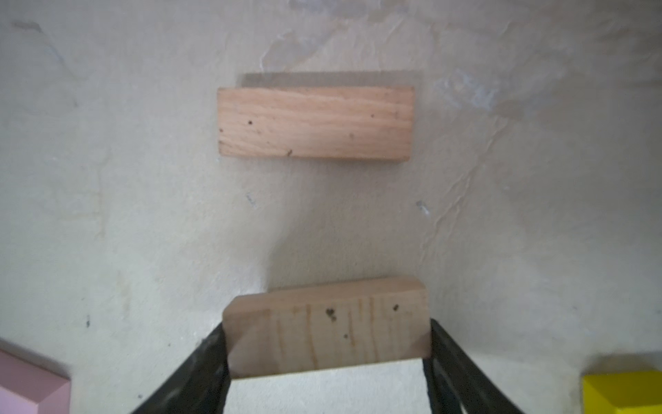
Measured along its longest side, the plain wood slab block at pixel (316, 122) is about 3 inches.
Relative to the camera, the plain wood slab block at pixel (316, 122) sits at a depth of 3 inches.
